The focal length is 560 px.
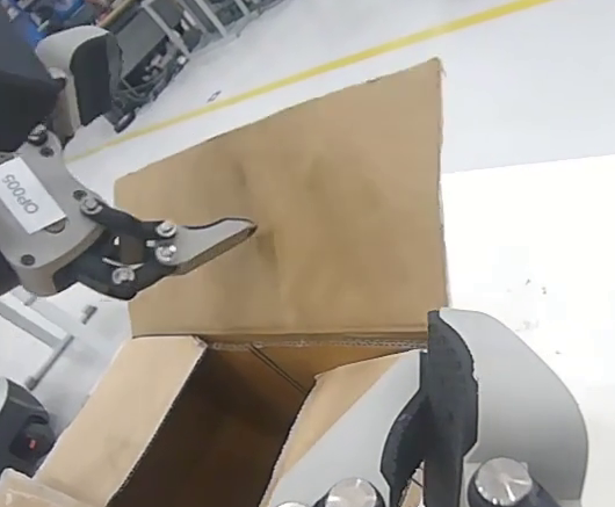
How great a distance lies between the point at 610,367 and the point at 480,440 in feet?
1.016

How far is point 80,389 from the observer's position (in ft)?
7.897

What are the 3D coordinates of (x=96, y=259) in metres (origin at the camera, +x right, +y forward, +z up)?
(-0.103, 0.307, -0.005)

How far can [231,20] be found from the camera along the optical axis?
543.3cm

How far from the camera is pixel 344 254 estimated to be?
27.3cm

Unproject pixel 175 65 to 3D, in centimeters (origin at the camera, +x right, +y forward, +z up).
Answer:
(-114.8, 566.0, 164.0)

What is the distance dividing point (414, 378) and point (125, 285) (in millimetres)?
224

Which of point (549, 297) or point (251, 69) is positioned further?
point (251, 69)

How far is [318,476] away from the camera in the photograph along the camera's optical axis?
0.090 metres

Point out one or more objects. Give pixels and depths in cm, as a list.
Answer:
- box (339, 212): 27.4 cm

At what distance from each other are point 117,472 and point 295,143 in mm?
218

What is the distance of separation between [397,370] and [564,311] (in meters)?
0.334

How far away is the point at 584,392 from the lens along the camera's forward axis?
0.341 m

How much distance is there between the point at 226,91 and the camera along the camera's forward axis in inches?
167.44

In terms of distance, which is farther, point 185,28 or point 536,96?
point 185,28

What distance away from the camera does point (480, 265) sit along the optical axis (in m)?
0.500

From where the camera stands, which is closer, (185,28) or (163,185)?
(163,185)

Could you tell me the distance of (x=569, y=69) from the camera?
6.008ft
